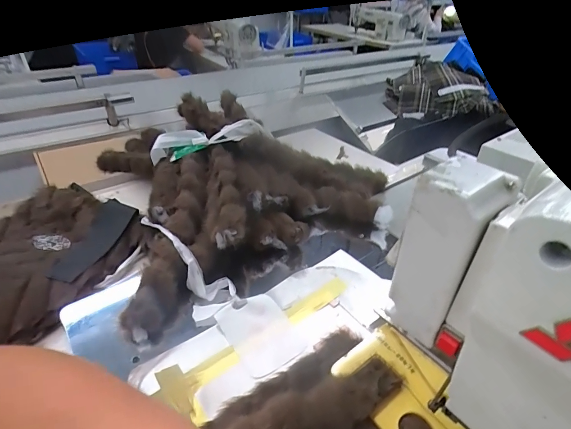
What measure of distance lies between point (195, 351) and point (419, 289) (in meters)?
0.26

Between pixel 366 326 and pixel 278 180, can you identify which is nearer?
pixel 366 326

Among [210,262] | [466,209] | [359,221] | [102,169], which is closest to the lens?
[466,209]

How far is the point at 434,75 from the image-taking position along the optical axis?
4.826ft

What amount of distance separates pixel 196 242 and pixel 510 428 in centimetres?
37.5

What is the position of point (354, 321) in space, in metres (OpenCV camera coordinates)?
(0.084, 0.130, 0.424)

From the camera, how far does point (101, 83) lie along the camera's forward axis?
60.44 inches

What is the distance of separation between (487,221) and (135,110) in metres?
1.06

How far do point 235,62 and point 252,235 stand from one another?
179.4 centimetres

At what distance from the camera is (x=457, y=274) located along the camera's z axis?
0.22 metres

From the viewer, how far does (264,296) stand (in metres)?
0.44

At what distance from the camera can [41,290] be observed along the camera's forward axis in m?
0.45

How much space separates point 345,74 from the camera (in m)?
1.48

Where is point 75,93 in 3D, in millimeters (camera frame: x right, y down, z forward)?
(-789, -453, 1314)

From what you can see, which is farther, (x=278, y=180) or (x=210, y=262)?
(x=278, y=180)

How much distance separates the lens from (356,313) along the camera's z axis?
17.01 inches

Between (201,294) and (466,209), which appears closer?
(466,209)

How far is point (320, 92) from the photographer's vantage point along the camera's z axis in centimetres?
145.0

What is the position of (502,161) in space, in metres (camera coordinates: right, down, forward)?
(0.472, -0.115, 0.760)

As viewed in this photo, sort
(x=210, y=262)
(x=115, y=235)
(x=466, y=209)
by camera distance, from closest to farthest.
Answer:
(x=466, y=209) → (x=210, y=262) → (x=115, y=235)

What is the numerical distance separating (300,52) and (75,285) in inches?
79.39

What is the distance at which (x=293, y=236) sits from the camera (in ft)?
1.68

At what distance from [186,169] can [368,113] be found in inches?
44.27
